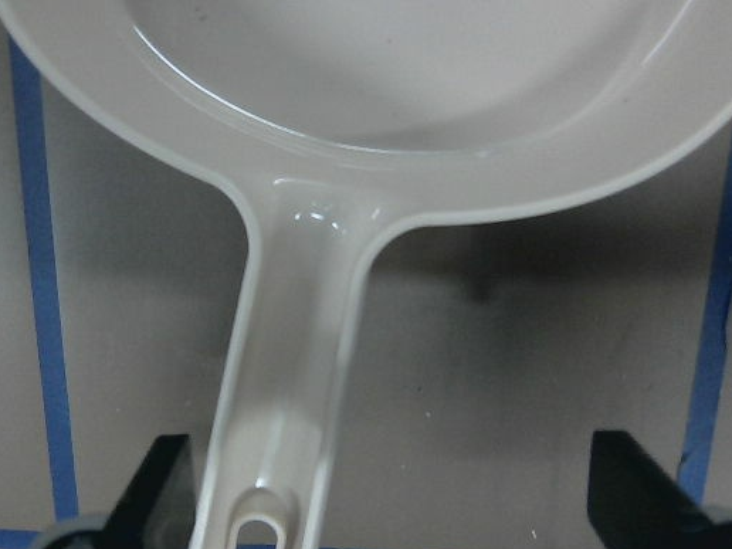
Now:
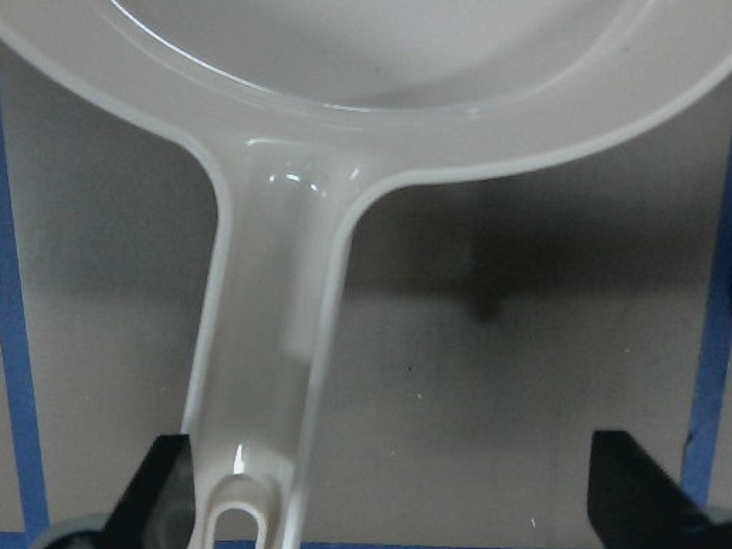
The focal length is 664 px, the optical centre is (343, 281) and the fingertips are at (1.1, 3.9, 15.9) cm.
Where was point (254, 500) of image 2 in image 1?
[275, 512]
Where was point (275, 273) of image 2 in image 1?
[299, 306]
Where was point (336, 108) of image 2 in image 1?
[357, 150]
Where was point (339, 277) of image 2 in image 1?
[357, 311]
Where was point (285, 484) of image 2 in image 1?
[303, 497]
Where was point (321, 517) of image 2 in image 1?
[334, 525]
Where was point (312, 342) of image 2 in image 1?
[331, 370]
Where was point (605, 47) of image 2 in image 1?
[607, 97]
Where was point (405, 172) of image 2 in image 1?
[419, 214]
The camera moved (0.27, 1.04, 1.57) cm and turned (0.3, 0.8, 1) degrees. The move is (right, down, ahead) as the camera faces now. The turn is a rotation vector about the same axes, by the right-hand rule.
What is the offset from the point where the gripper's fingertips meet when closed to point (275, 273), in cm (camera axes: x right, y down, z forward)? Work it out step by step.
In image 1: (299, 306)
Lens distortion: small
Corrected for the turn = (299, 306) rotated by (-0.3, -0.8, -1) degrees = (290, 310)
Shift in y = 310 - 273 = 37 px
Pixels from centre = 310 - 281 = 29 px
Depth = (focal length * move down - pixels from centre * move ahead) / shift = (664 * 1.04 - 29 * 1.57) / 37 = (690.56 - 45.53) / 37 = 645.03 / 37 = 17.4 cm
Right of the camera = (x - centre x) * depth / focal length = (275 - 343) * 17.4 / 664 = -1.8 cm
Down from the camera = (y - centre y) * depth / focal length = (273 - 281) * 17.4 / 664 = -0.2 cm
Offset = (right, down, depth) - fingertips = (-1.8, -0.2, 17.4) - (1.1, 3.9, 15.9) = (-2.9, -4.1, 1.5) cm
Between the fingers? no
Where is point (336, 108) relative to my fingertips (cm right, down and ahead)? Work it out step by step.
In image 1: (357, 150)
Lens distortion: small
Corrected for the turn = (357, 150) rotated by (-0.3, -0.8, -1) degrees = (345, 153)
Shift in y = 153 - 108 = 45 px
Pixels from centre = 153 - 281 = -128 px
Depth = (focal length * move down - pixels from centre * move ahead) / shift = (664 * 1.04 - (-128) * 1.57) / 45 = (690.56 - (-200.96)) / 45 = 891.52 / 45 = 19.8 cm
Right of the camera = (x - centre x) * depth / focal length = (336 - 343) * 19.8 / 664 = -0.2 cm
Down from the camera = (y - centre y) * depth / focal length = (108 - 281) * 19.8 / 664 = -5.2 cm
Offset = (right, down, depth) - fingertips = (-0.2, -5.2, 19.8) - (1.1, 3.9, 15.9) = (-1.3, -9.1, 3.9) cm
Between the fingers? no
